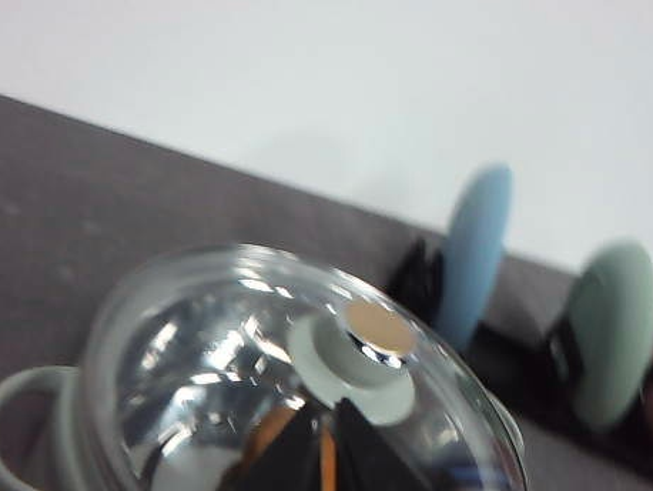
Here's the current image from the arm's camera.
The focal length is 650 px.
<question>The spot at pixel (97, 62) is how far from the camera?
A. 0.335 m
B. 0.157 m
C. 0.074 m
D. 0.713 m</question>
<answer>D</answer>
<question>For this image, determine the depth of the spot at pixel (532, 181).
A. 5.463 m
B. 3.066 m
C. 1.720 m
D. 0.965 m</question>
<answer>D</answer>
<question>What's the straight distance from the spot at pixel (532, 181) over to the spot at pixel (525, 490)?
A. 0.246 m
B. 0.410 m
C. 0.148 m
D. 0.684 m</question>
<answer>D</answer>
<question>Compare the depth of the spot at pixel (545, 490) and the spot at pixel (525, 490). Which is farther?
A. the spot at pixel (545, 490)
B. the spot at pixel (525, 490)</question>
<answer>A</answer>
